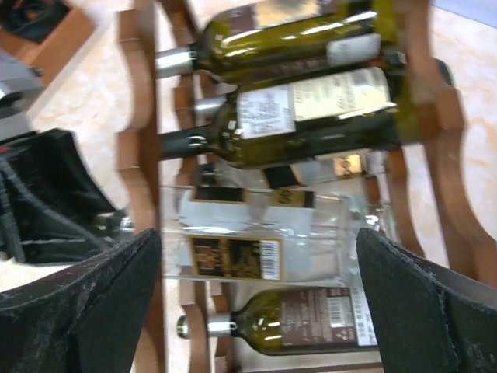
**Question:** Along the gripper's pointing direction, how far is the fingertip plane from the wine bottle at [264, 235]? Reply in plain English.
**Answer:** 55mm ahead.

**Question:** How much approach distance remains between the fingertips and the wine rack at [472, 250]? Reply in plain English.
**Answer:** 10mm forward.

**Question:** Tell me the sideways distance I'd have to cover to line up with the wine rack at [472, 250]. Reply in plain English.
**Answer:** That's 114mm to the right.

